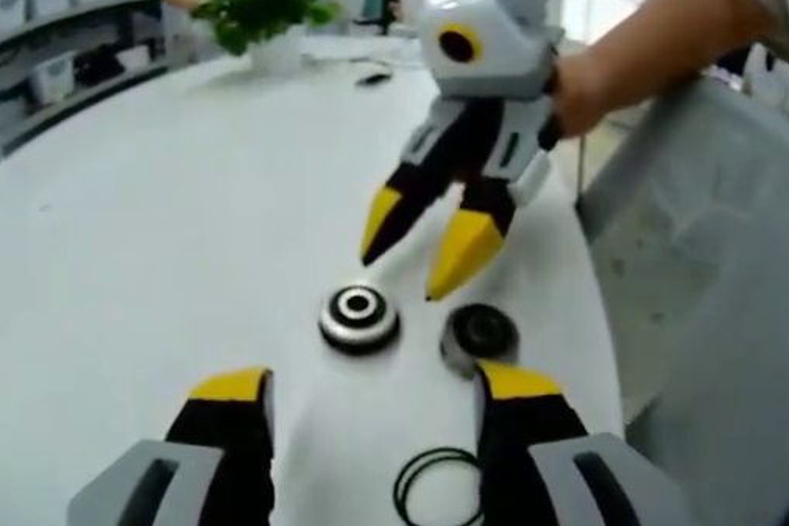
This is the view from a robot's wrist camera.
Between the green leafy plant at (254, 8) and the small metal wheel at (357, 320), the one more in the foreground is the small metal wheel.
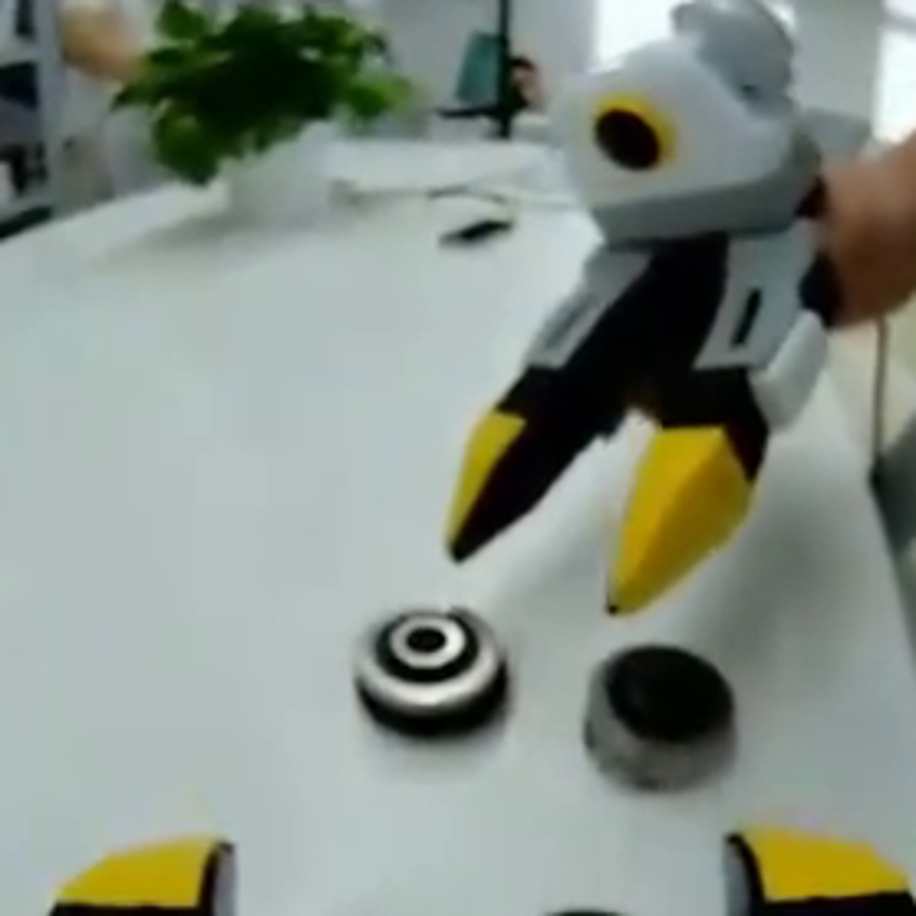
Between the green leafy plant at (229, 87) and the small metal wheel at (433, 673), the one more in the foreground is the small metal wheel.
